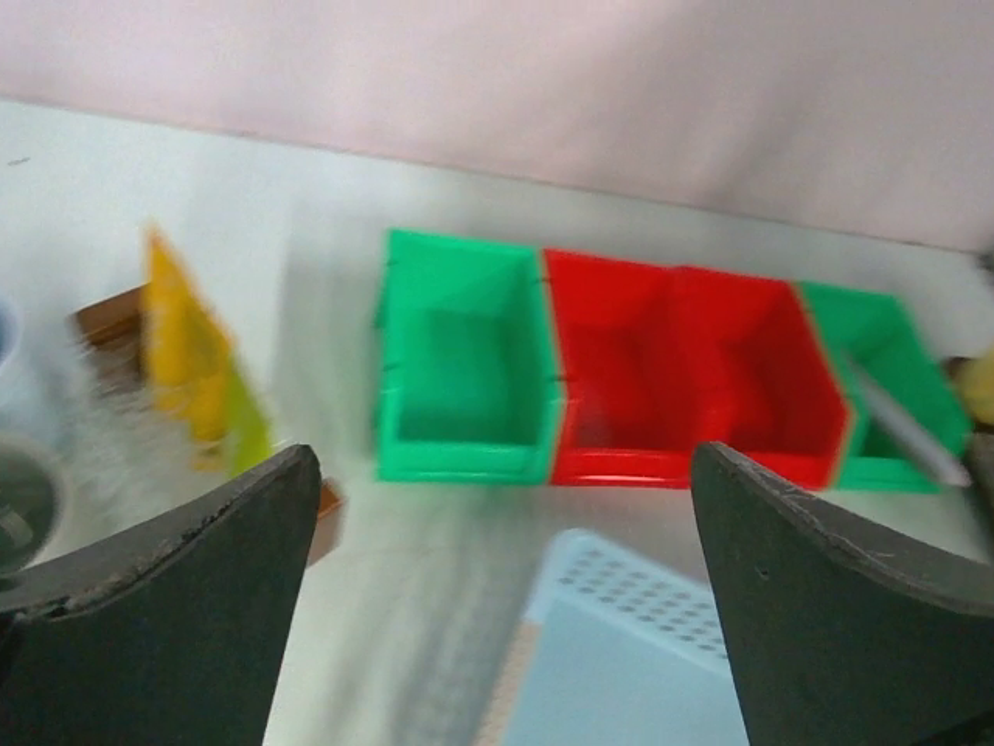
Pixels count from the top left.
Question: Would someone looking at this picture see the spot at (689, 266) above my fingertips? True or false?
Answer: True.

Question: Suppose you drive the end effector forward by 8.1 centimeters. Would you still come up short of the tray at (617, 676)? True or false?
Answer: False.

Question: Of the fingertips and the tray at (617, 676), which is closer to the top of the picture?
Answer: The fingertips.

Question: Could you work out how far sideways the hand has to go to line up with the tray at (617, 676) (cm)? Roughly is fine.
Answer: 7 centimeters right.

